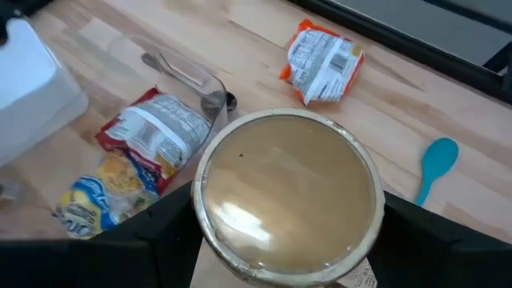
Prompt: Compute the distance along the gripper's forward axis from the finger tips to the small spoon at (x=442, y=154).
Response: The small spoon at (x=442, y=154) is 21.2 centimeters ahead.

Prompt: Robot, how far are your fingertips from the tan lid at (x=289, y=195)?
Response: The fingertips are 2.5 centimeters from the tan lid at (x=289, y=195).

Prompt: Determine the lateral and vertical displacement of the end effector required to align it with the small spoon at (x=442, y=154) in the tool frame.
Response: The in-plane displacement from the gripper axis to the small spoon at (x=442, y=154) amounts to 22.9 centimeters right and 7.3 centimeters down.

